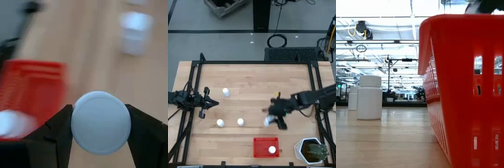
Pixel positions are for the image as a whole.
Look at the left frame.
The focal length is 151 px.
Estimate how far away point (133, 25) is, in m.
0.242
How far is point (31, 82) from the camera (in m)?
0.294
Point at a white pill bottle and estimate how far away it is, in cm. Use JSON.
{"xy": [101, 122], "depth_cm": 8.4}
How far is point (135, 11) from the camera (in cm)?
33.3
